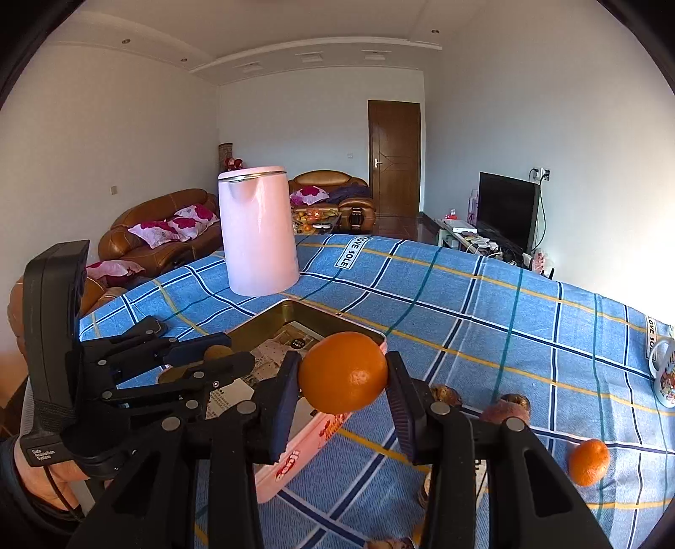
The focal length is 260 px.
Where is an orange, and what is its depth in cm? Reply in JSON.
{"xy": [343, 372], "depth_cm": 9.9}
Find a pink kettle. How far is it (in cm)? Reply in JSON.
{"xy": [261, 256], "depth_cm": 41.2}
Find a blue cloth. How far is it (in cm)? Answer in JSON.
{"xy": [481, 327], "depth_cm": 32.6}
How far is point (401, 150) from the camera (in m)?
3.804
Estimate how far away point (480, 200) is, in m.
1.816
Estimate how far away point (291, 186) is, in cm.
359.0
